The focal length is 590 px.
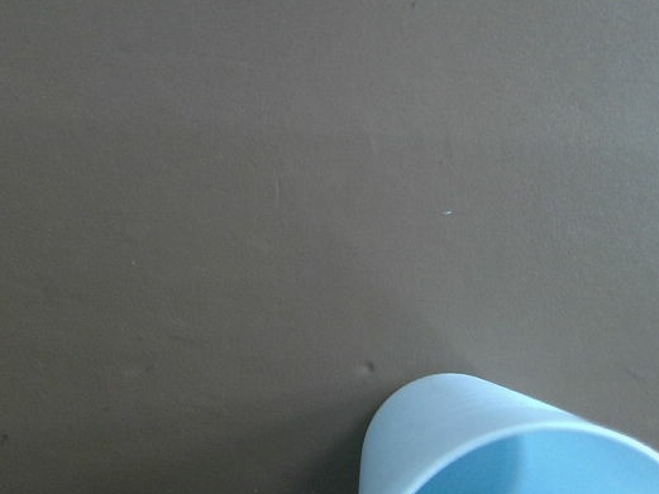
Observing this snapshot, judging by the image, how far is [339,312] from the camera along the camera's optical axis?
19.8 cm

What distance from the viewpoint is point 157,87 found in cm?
19.4

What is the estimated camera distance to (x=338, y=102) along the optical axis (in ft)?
0.646

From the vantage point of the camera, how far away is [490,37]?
0.199m

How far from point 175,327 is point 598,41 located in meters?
0.173

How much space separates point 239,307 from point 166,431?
0.048 m

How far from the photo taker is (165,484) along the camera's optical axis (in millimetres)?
196

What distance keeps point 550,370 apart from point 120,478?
0.489ft

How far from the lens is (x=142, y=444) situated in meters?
0.195

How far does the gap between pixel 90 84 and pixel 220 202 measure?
5.8 centimetres

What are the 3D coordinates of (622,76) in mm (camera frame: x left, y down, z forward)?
(-101, -59, 202)

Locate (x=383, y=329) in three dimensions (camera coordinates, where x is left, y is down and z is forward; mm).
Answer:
(-18, 28, 199)

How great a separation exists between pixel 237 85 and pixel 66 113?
0.057m

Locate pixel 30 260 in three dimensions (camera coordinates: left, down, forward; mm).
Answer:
(98, 5, 192)

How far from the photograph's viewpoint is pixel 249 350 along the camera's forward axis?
197 mm

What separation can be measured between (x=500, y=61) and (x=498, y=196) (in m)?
0.046

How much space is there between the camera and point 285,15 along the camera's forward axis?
195 millimetres

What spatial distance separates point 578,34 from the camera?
20.1 centimetres
